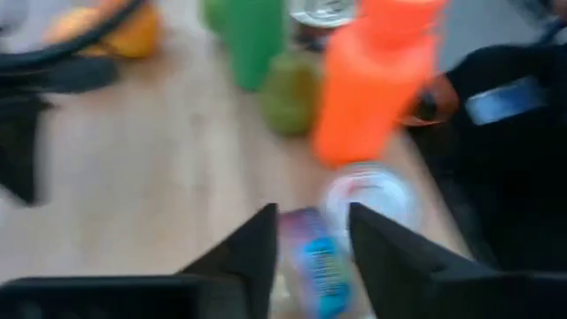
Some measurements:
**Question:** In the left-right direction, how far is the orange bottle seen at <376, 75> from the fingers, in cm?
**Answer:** right: 4.7 cm

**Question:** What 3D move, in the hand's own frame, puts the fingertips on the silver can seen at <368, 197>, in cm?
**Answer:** right: 6.0 cm, down: 5.7 cm and forward: 12.7 cm

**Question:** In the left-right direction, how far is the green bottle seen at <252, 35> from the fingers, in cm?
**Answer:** left: 4.2 cm

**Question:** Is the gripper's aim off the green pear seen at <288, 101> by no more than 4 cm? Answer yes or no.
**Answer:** yes

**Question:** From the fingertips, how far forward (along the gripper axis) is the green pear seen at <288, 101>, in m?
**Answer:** ~0.170 m

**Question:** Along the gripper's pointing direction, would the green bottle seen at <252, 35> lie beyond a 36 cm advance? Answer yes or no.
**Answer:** no

